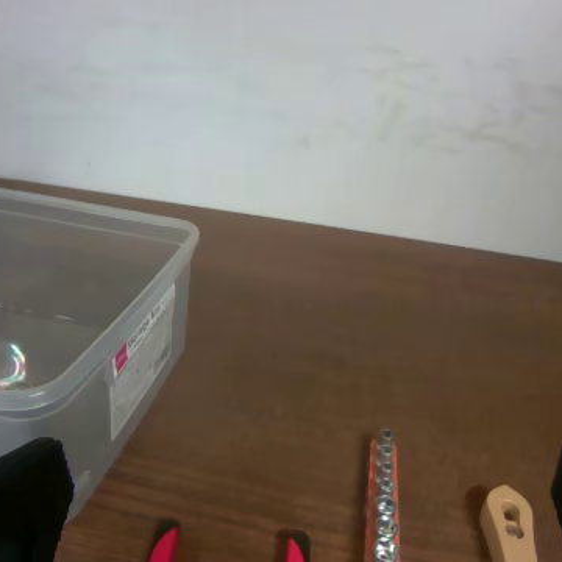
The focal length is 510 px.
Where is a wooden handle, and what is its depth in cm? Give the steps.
Pixel: (508, 515)
Edges: (482, 526), (533, 522)
Apparent size = √((533 − 482)² + (526 − 522)²) = 51 px
Real size ≈ 2.7 cm
Distance from the camera = focal length × real size / apparent size = 510 × 2.7 / 51 = 27.0 cm
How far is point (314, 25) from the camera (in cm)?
52.7
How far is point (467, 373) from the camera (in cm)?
40.5
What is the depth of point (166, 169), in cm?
62.5
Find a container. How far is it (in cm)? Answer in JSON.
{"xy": [22, 350], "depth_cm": 36.8}
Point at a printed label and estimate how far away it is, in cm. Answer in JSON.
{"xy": [139, 358], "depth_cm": 28.0}
